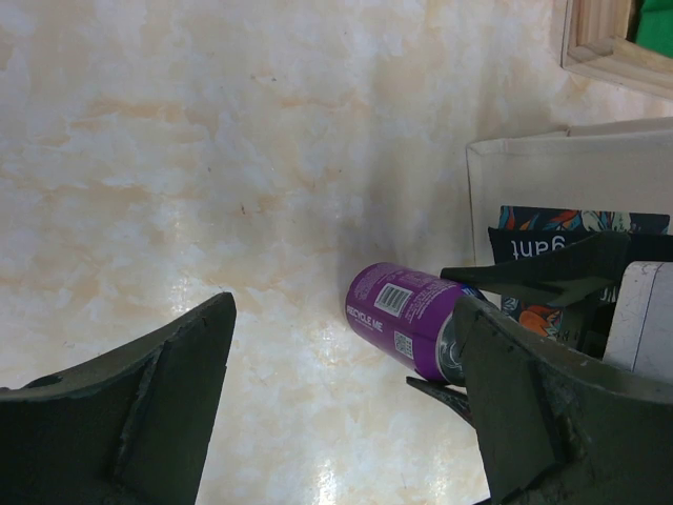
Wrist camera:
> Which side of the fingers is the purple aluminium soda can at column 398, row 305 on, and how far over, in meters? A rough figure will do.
right 0.04 m
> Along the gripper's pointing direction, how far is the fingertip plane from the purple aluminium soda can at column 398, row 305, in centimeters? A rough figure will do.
approximately 7 cm
